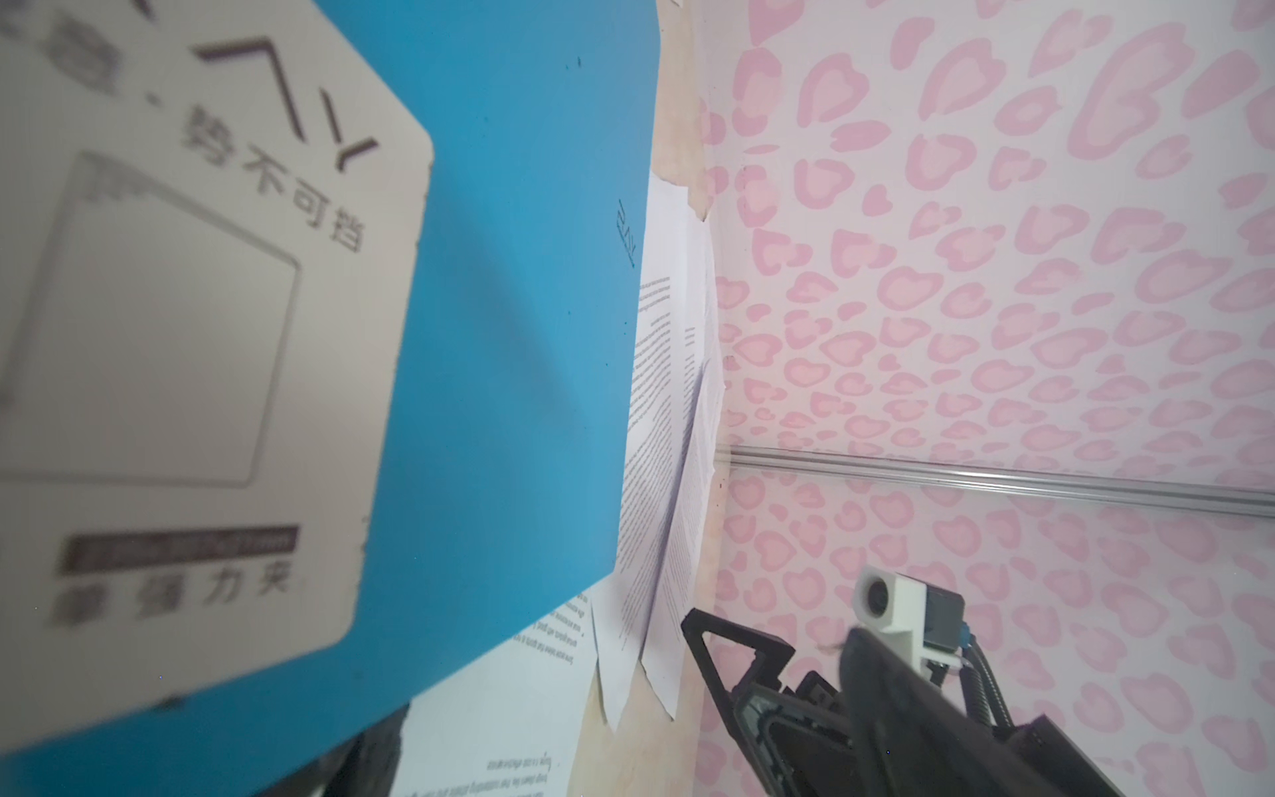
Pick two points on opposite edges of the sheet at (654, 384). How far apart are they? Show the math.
Real span ≈ 36.6 cm
Endpoints: (607, 722), (683, 187)
Span in pixels = √((683 − 607)² + (722 − 187)²) = 540 px
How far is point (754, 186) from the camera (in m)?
0.521
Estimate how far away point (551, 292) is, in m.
0.135
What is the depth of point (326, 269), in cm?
6.5
